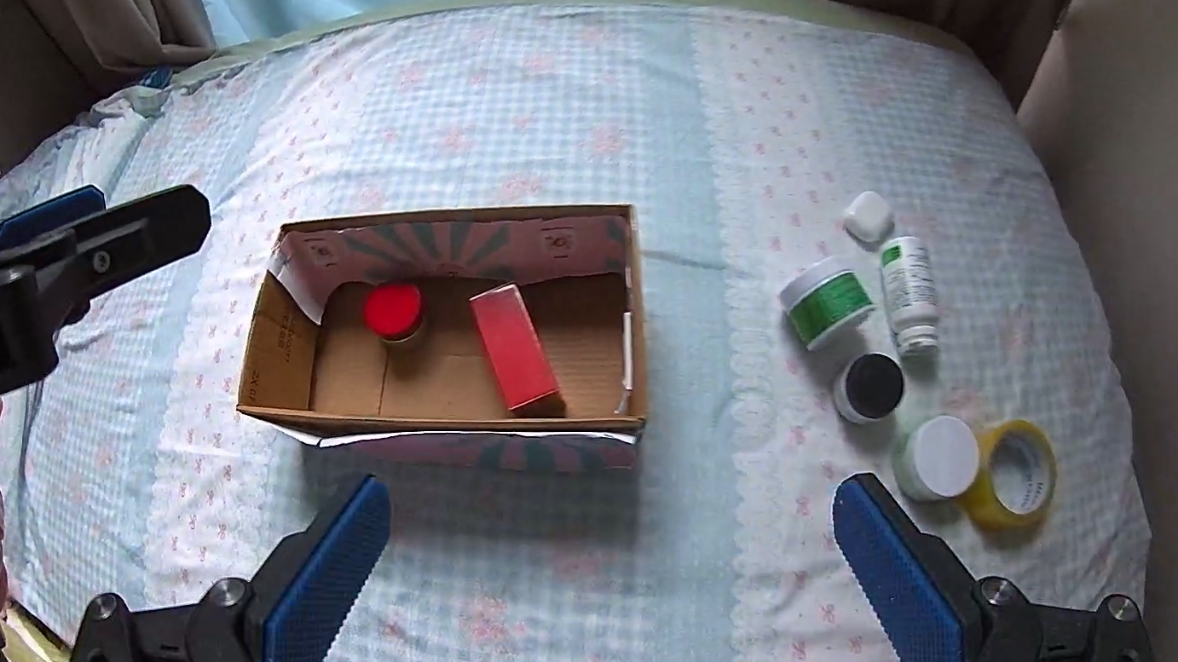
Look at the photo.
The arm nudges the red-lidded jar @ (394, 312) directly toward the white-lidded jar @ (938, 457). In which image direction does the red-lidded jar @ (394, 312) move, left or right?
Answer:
right
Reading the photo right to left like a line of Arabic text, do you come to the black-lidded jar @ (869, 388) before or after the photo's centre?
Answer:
before
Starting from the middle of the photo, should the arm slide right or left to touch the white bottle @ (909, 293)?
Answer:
right
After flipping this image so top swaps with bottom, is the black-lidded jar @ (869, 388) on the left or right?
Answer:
right
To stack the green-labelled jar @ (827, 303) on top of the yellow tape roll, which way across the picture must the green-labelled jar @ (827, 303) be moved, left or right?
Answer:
right
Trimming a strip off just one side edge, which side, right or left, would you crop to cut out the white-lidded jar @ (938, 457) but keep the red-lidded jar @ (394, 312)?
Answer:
right
